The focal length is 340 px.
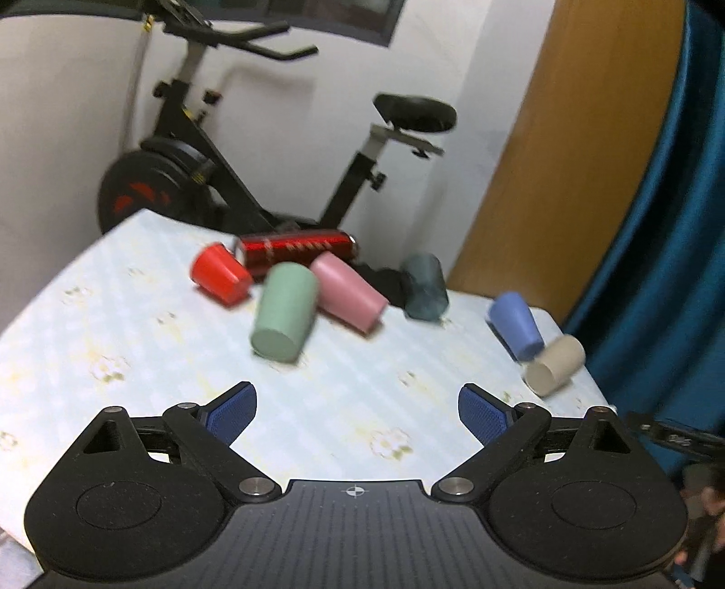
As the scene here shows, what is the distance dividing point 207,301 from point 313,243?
17.3cm

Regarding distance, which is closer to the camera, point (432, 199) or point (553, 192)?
point (553, 192)

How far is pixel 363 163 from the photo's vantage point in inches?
30.96

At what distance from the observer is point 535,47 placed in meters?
0.433

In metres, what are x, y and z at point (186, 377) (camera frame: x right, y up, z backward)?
(-0.182, -0.073, -0.310)

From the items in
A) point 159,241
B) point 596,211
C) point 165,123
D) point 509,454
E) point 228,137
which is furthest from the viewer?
point 228,137

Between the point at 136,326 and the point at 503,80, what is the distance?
81.2 cm

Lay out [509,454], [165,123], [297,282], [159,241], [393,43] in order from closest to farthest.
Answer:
[509,454]
[297,282]
[159,241]
[165,123]
[393,43]

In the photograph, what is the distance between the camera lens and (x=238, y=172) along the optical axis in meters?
1.052

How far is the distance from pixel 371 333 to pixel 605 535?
1.392 feet

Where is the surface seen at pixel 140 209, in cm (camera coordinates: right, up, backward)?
(-65.6, 28.7, -81.8)

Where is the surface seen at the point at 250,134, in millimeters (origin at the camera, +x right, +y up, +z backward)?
(-376, 569, -982)

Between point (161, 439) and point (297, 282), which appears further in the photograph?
point (297, 282)

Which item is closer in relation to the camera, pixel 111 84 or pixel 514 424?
pixel 514 424

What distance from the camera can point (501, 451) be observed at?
7.3cm

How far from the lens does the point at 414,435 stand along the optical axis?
340 mm

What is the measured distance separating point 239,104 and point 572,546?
1.217 m

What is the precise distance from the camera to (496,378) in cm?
45.7

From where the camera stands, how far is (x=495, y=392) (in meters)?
0.431

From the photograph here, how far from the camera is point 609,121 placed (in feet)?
1.414

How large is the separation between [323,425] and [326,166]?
3.050ft

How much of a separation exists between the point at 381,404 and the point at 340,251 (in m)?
0.250

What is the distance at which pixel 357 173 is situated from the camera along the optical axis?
80.0 cm
